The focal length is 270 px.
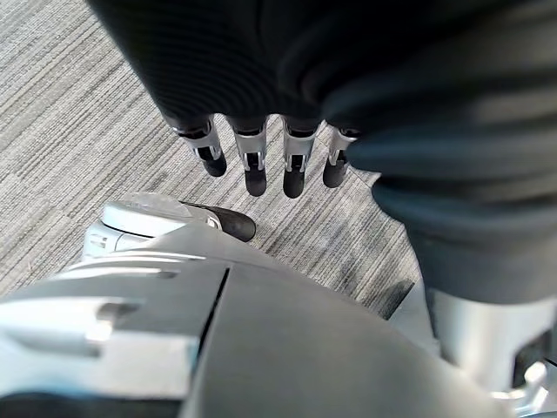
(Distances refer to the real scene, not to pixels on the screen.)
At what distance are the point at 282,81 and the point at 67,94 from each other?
0.622 m

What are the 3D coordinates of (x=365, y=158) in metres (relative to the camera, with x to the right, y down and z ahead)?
(0.021, -0.016, 0.069)

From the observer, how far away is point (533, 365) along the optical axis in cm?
15.4

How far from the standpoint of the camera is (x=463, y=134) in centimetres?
5.2

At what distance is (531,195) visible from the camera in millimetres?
54

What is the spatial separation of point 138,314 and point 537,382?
238 mm

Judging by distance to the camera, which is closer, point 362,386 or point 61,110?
point 362,386

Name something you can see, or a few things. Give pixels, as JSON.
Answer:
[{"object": "floor", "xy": [78, 96]}]

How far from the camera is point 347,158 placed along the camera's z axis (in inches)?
3.19

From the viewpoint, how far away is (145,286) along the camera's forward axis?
0.144m

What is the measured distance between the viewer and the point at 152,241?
167 mm

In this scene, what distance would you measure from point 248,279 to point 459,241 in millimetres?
64

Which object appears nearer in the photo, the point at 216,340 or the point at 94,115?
the point at 216,340

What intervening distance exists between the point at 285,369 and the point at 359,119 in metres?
0.061

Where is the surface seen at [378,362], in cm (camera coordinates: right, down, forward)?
(2.3, 3.5, 6.8)

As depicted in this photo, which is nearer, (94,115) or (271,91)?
(271,91)

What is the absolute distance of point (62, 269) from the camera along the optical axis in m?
0.475

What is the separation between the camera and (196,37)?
0.067 m
